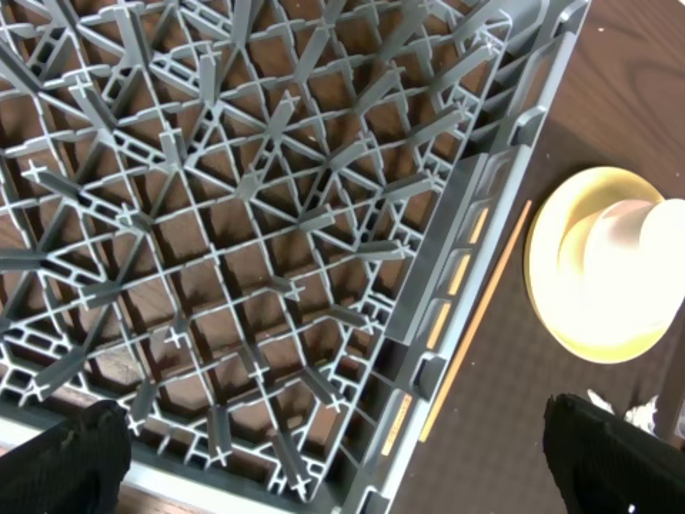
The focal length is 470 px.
how far is the hand from the wooden chopstick at the finger tips
A rough figure will do.

Estimated at 38 centimeters.

